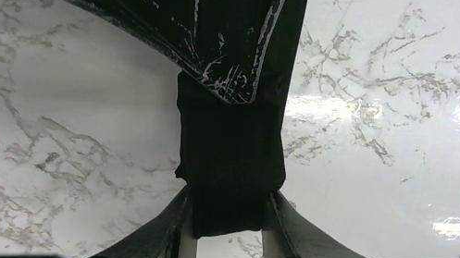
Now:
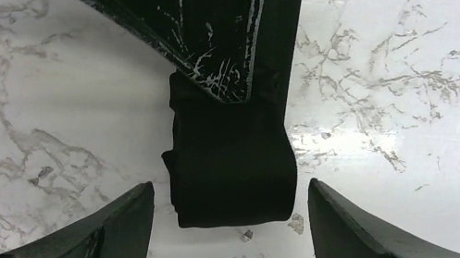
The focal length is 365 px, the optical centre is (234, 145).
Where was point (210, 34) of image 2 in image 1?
[221, 43]
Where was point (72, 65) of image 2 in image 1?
[78, 55]
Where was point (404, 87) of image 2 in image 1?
[398, 87]
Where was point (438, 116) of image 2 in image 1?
[428, 115]
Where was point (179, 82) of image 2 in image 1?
[186, 84]
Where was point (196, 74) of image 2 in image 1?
[205, 78]
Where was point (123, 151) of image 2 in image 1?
[128, 139]
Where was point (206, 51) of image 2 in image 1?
[216, 58]
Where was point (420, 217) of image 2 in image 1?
[403, 206]
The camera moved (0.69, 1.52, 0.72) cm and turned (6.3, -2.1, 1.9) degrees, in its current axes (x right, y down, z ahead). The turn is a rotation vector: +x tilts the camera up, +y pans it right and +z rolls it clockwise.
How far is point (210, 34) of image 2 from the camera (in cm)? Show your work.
Same point in image 1: (221, 43)
Lens distortion: small
With the camera's turn undone = (221, 43) rotated by (-6.3, 2.1, -1.9) degrees = (232, 85)
Parallax in y = 85 − 34 = 51 px
Pixels from centre = 85 − 145 = -60 px
Depth = (focal length × move down − pixels from centre × move ahead) / parallax = (365 × 1.52 − (-60) × 0.72) / 51 = (554.8 − (-43.2)) / 51 = 598 / 51 = 11.7 cm
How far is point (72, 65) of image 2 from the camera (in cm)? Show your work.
Same point in image 1: (78, 55)
Lens distortion: small
With the camera's turn undone = (78, 55) rotated by (-6.3, 2.1, -1.9) degrees = (94, 102)
Parallax in y = 102 − 65 = 37 px
Pixels from centre = 102 − 145 = -43 px
Depth = (focal length × move down − pixels from centre × move ahead) / parallax = (365 × 1.52 − (-43) × 0.72) / 37 = (554.8 − (-30.96)) / 37 = 585.76 / 37 = 15.8 cm
